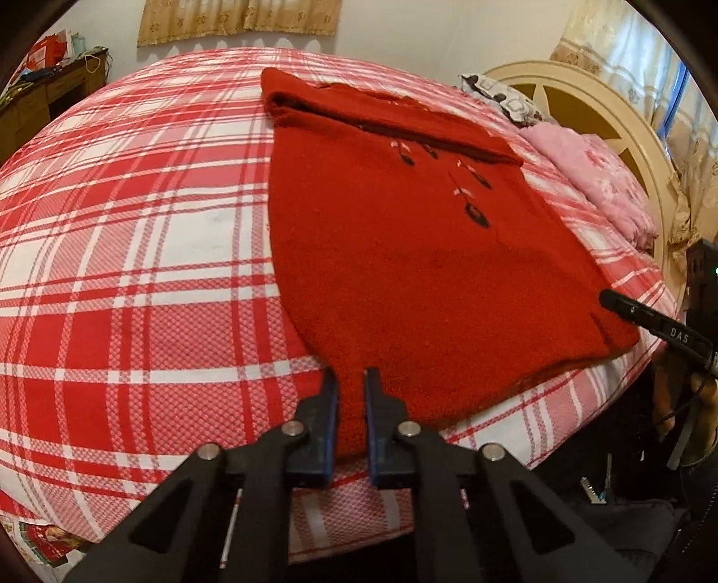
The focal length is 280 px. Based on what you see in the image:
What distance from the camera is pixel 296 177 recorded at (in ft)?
0.573

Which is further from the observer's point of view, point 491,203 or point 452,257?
point 491,203

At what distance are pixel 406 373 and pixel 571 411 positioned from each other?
0.142 metres

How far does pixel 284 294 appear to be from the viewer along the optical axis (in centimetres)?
13.1

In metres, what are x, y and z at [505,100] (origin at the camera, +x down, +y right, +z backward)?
(-0.926, 0.695, -0.826)

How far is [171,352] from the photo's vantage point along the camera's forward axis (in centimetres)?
10.3

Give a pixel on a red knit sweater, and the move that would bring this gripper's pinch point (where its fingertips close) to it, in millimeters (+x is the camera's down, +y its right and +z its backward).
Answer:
[404,251], offset (-67, 32, -28)

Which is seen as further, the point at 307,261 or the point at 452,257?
the point at 452,257

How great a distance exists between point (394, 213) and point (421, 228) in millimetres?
21

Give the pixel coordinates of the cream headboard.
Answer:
(597,108)

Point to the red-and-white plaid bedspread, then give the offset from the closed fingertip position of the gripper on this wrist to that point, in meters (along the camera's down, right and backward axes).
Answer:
(134, 251), offset (-0.066, -0.124, 0.012)

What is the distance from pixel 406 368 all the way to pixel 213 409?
88mm

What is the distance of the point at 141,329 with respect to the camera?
0.102 m

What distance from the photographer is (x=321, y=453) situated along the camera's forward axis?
71mm

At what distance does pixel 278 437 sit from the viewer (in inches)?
2.89

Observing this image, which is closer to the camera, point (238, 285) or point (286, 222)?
point (238, 285)

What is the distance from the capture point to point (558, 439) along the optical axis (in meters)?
0.128

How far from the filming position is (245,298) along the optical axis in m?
0.126

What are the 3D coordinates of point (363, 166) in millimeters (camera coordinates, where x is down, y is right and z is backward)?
(-113, 10, -202)

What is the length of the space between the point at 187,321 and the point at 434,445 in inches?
4.47
